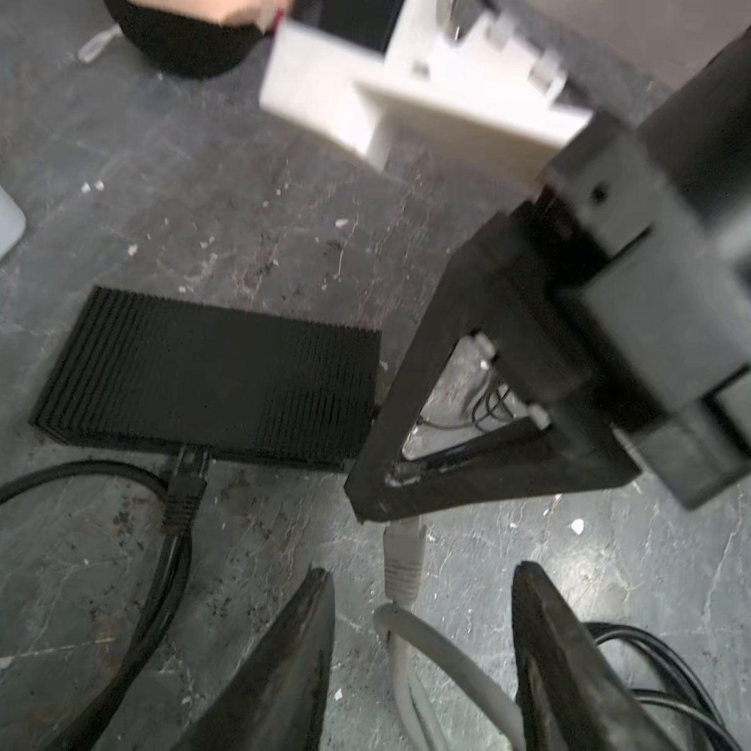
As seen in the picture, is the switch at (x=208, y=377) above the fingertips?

Yes

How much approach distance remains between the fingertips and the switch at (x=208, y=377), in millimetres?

Around 110 millimetres

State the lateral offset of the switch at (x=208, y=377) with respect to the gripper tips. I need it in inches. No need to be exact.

4 inches to the left

